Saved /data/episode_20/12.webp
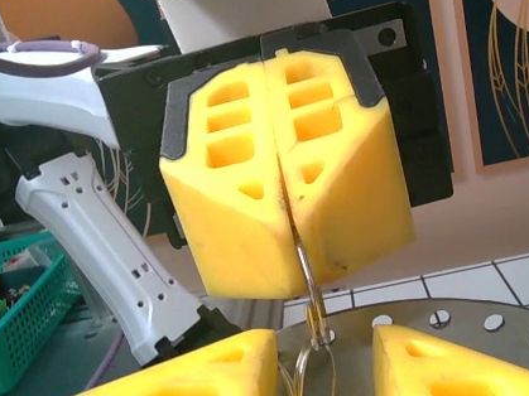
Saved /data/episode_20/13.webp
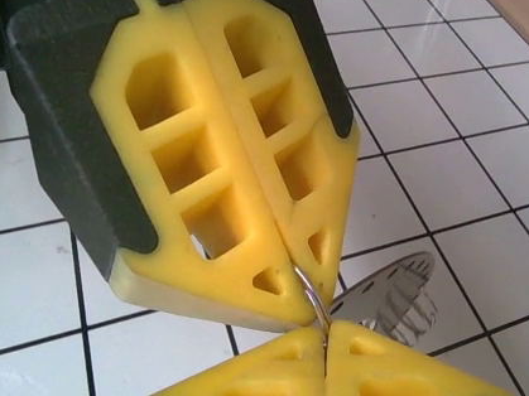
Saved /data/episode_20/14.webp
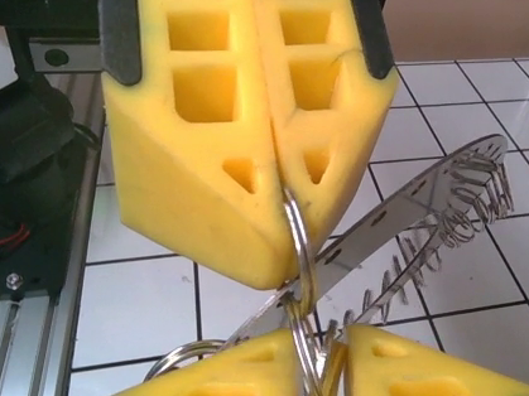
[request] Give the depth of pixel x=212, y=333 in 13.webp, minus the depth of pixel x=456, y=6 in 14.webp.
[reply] -13.9 inches
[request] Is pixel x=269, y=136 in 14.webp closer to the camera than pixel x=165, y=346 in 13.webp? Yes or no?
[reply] yes
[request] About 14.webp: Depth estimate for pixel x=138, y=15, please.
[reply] 3.2 inches
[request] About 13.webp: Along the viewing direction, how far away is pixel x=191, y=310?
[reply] 3.8 inches
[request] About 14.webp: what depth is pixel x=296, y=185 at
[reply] 3.0 inches
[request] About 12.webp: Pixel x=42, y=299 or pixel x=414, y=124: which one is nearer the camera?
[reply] pixel x=414, y=124
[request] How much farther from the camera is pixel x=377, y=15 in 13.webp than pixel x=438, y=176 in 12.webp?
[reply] 19.5 inches
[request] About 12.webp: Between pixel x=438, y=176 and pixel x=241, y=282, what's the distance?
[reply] 3.5 inches
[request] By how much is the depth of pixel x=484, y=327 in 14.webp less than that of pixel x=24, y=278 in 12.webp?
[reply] 16.5 inches
